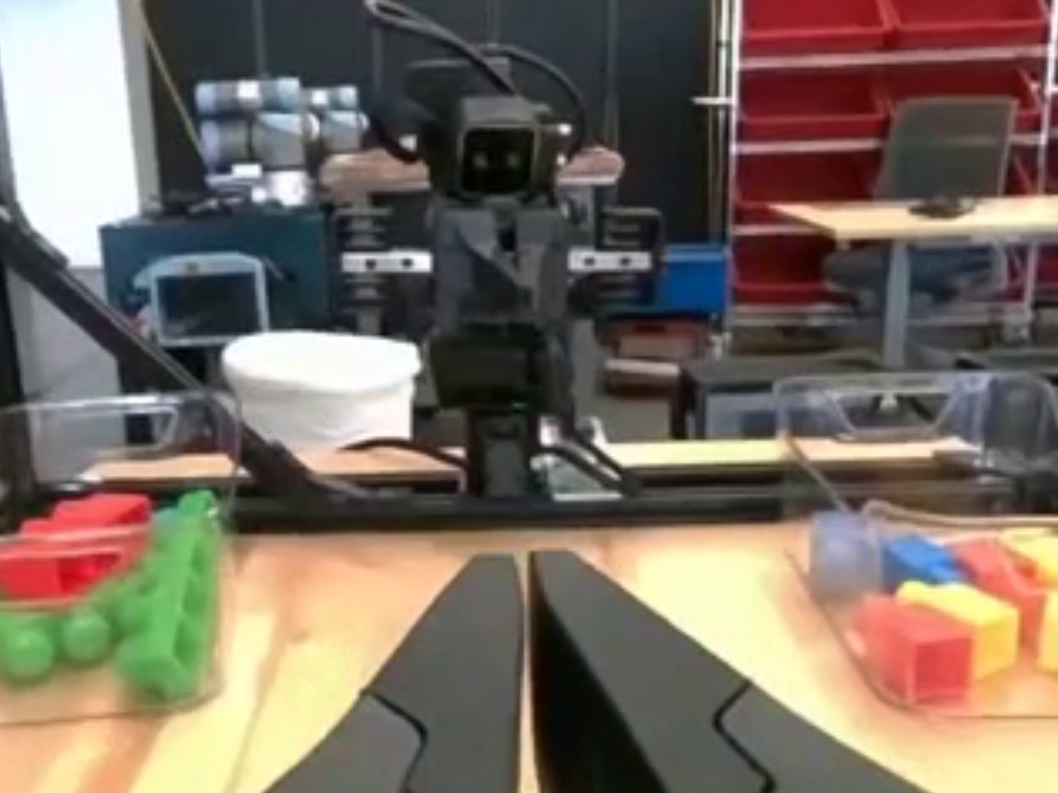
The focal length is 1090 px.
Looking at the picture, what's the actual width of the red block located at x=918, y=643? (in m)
0.054 m
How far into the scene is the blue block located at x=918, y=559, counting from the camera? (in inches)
Around 20.2 in.
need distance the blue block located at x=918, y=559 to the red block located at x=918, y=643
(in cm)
approx 4.0 cm
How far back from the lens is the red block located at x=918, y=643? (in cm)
Maybe 51.6 cm.
